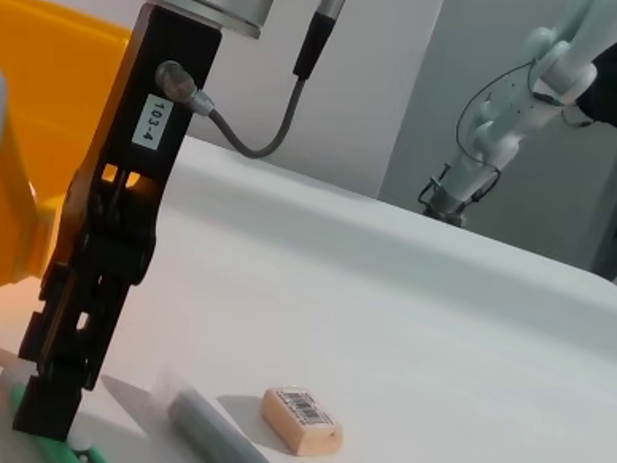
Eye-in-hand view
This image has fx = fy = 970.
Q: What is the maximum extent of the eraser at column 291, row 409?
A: roughly 36 millimetres
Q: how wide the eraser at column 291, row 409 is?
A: roughly 22 millimetres
